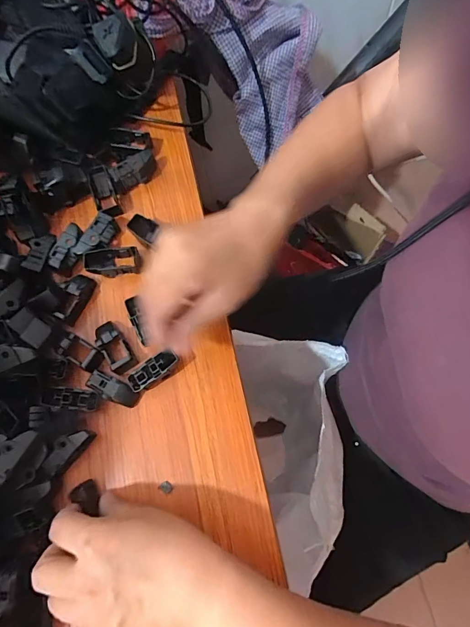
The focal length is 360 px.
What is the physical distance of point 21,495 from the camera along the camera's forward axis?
0.275 metres

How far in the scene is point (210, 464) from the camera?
0.949ft

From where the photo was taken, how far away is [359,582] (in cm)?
39.2

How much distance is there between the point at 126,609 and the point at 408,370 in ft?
0.787

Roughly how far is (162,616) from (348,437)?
32.3cm

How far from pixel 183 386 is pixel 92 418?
85 millimetres

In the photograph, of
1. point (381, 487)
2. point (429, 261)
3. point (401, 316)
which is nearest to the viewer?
point (429, 261)

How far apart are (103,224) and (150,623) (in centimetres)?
31.8

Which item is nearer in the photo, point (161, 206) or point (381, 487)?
point (161, 206)

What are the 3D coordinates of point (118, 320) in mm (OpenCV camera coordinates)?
(-109, 8, 343)

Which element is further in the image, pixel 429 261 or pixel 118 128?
pixel 118 128

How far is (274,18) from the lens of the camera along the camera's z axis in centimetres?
50.7

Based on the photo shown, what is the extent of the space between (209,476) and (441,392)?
183mm

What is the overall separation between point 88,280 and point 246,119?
0.343 m

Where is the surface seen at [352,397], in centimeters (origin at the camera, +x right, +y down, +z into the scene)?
(13.8, 10.1, 42.2)

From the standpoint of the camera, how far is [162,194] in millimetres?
390

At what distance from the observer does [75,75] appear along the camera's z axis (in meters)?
0.369

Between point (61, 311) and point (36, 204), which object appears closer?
point (61, 311)

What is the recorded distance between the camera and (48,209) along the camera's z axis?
38.3 cm

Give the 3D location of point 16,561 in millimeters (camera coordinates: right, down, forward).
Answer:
(-161, 184, 255)

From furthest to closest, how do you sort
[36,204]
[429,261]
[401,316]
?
[36,204] > [401,316] > [429,261]

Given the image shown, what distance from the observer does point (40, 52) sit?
1.270 ft

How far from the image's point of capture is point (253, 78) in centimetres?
51.6
